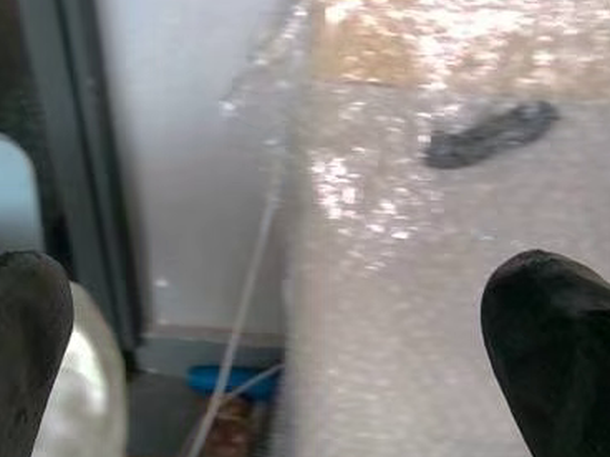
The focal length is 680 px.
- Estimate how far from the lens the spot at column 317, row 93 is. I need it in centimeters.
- 30.7 cm
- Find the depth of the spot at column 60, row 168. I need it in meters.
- 0.895 m
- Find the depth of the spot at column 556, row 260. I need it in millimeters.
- 98 mm
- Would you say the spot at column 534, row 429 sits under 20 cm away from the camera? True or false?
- true
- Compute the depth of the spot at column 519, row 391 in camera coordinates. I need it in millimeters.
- 95 mm
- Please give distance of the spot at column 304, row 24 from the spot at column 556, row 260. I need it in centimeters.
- 22.4 cm
